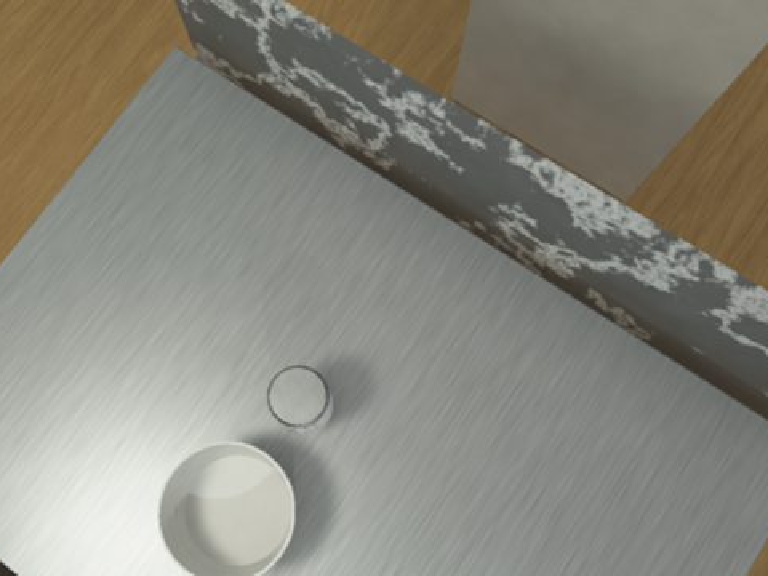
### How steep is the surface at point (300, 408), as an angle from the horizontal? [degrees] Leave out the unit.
0

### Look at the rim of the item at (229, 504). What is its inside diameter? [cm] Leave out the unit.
15.5

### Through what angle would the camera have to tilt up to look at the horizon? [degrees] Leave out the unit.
76

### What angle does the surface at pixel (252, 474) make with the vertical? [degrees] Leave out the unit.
90

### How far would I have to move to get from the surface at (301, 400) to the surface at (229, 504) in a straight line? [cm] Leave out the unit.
18.9

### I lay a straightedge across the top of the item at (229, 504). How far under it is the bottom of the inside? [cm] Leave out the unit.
8.9

